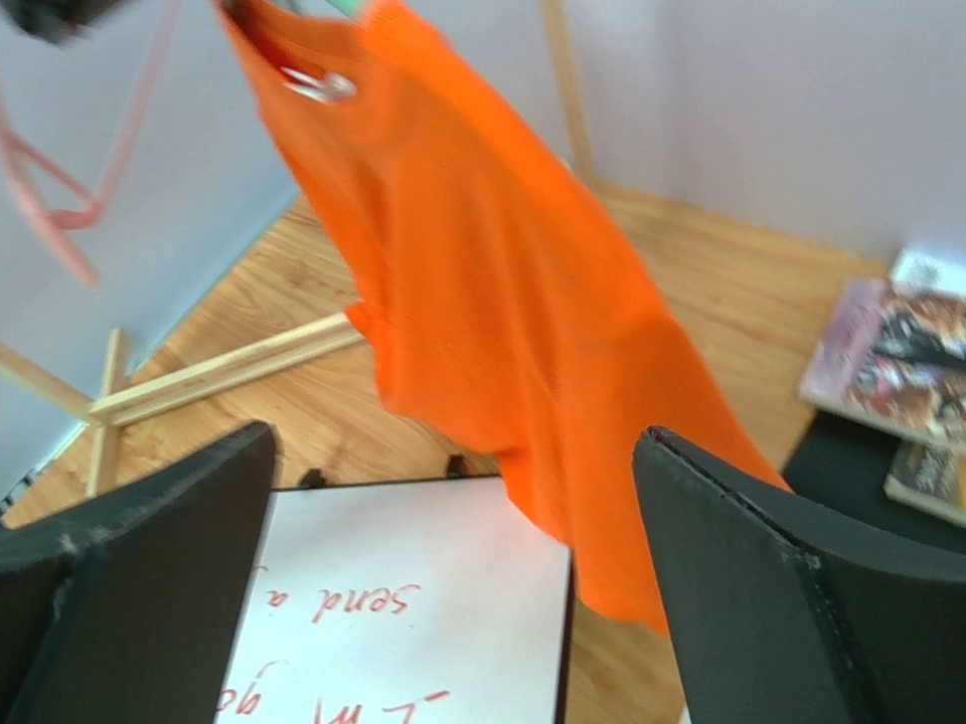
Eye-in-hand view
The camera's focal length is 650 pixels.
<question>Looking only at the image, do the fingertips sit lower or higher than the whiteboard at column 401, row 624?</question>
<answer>Higher.</answer>
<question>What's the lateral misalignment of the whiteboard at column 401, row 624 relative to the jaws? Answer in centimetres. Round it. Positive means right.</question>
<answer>-3</answer>
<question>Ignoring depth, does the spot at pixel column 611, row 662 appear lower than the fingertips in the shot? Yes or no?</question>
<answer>Yes.</answer>
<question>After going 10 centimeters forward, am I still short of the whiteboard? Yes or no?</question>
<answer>No.</answer>
